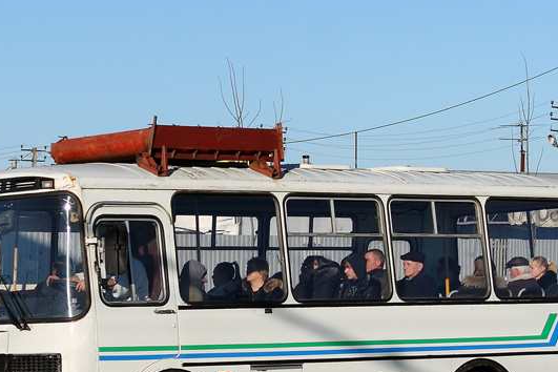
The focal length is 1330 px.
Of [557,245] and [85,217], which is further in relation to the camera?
[557,245]

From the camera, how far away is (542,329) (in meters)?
14.1

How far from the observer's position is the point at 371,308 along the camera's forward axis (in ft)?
42.6

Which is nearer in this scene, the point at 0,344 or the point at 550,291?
the point at 0,344

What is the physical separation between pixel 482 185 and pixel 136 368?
15.4 ft

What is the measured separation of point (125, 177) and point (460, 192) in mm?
3932

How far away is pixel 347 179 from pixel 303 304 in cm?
150

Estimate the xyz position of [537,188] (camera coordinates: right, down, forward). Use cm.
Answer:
(282, 3, 1457)

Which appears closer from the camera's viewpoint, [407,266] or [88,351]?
[88,351]

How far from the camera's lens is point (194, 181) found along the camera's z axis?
40.1 feet

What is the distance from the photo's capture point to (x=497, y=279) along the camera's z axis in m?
13.9

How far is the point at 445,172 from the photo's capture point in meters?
14.5

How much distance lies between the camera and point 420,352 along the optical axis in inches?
519

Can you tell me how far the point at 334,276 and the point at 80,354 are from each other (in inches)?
115

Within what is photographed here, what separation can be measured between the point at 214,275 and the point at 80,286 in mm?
1451

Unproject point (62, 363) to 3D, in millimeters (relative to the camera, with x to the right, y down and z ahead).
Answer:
(-1795, 1469, 10969)

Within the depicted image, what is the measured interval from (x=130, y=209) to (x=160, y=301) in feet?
2.76

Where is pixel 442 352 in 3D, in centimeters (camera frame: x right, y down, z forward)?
(164, 167, 1333)

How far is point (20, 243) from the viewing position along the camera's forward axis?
1139 centimetres

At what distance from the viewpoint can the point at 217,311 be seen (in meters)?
12.0

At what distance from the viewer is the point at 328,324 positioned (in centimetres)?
1262
